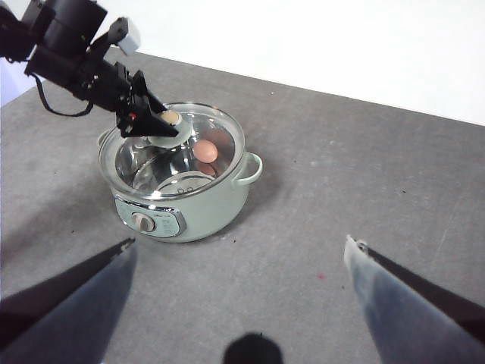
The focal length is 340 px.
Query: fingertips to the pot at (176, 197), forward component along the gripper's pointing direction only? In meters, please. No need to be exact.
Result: Roughly 0.35 meters ahead of the tips.
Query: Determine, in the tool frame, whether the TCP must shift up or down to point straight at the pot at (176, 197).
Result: In the tool frame, the vertical direction toward the pot at (176, 197) is down.
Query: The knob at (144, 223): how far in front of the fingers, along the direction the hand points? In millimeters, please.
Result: 357 millimeters more.
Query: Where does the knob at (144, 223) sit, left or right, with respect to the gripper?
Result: My answer: left.
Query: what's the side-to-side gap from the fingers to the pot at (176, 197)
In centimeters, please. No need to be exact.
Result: Best guess: 11 centimeters to the left.
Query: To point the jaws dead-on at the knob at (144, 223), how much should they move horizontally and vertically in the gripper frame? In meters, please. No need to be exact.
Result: It's 0.16 meters to the left and 0.18 meters down in the gripper's frame.
